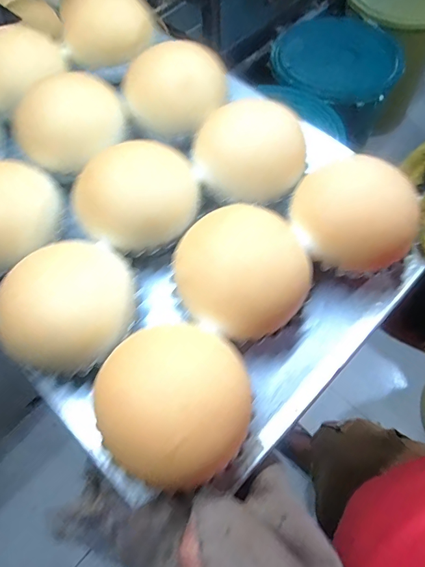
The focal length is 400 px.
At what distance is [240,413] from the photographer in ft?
0.788

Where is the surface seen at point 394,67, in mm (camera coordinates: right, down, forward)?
(579, -686, 1261)

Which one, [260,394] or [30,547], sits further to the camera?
[30,547]

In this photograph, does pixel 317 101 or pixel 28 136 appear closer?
pixel 28 136

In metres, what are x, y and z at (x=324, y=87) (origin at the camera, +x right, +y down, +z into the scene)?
(0.353, -0.617, 1.252)

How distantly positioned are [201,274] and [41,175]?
0.167 m

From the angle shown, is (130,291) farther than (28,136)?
No

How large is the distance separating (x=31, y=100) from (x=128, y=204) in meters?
0.135

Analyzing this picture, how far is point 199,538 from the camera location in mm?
220

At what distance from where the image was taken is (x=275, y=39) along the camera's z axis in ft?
4.367

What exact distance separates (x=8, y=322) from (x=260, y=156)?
226 millimetres

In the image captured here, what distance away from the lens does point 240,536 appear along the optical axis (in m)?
0.226

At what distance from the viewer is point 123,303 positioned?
0.284m

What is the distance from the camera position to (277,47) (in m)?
1.317

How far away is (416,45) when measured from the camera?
1.485 metres

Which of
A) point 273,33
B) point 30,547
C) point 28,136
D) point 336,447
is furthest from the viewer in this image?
point 273,33

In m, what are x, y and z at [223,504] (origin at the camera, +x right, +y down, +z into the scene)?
(0.007, 0.131, 0.236)

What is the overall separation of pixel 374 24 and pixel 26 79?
4.657ft

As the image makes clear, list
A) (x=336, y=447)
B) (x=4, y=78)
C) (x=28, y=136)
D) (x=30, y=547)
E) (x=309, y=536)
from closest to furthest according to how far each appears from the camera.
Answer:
1. (x=309, y=536)
2. (x=28, y=136)
3. (x=4, y=78)
4. (x=336, y=447)
5. (x=30, y=547)

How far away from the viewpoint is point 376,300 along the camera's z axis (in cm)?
31.2

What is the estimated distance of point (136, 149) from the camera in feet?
1.030

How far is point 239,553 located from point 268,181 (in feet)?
0.848

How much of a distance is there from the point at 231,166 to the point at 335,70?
1.167 m
